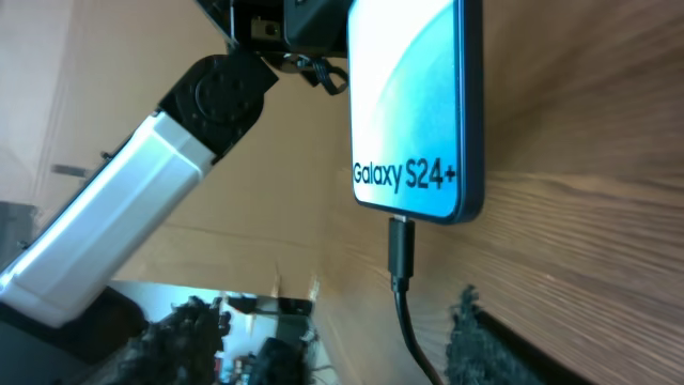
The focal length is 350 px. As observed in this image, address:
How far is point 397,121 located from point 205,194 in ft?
2.68

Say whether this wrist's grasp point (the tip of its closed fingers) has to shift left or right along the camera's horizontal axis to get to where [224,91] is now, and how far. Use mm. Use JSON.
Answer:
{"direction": "left", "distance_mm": 80}

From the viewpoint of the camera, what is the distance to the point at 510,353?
65mm

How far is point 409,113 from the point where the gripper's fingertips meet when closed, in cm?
6.7

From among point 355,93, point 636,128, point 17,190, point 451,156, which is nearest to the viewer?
point 451,156

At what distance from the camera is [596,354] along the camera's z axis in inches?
9.27

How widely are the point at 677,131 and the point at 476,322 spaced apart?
23.1 centimetres

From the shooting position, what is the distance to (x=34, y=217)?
29.66 inches

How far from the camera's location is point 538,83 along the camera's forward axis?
32.4cm

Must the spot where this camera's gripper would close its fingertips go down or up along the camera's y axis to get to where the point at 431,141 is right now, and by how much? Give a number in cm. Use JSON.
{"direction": "up", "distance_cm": 4.9}

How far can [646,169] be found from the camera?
0.738 ft

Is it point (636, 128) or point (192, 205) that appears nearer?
point (636, 128)

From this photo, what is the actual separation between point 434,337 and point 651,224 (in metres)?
0.26

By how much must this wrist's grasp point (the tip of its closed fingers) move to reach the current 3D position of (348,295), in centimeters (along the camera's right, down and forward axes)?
(2.0, 17.8, 61.1)

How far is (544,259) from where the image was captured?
28.7 cm

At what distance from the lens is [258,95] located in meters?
0.25

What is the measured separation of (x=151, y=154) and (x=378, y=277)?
0.43 m

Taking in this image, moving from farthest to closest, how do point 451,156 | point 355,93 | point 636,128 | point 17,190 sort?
point 17,190, point 636,128, point 355,93, point 451,156

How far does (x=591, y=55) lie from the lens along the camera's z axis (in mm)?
276

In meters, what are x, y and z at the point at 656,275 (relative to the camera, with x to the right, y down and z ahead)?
(0.194, 0.051, 0.210)

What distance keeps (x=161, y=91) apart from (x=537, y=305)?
2.740 ft

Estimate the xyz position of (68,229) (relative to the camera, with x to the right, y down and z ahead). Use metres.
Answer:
(-0.195, 0.028, 0.247)

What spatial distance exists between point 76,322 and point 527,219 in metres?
0.39

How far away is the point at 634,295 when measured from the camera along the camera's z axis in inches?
8.64

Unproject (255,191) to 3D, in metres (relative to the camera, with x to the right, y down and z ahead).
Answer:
(-0.214, 0.002, 0.895)

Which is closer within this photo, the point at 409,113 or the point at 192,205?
the point at 409,113

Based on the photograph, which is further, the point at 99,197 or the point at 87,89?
the point at 87,89
